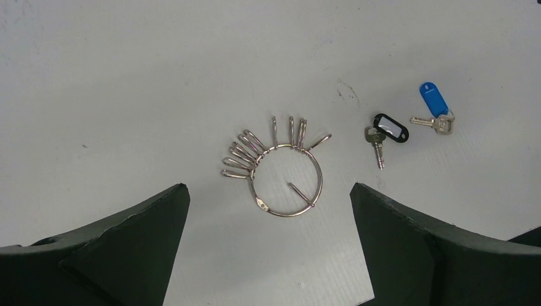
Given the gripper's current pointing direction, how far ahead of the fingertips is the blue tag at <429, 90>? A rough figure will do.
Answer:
20 centimetres
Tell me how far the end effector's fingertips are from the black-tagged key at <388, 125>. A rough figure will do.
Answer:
23 centimetres
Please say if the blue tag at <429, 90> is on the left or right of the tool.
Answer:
Right
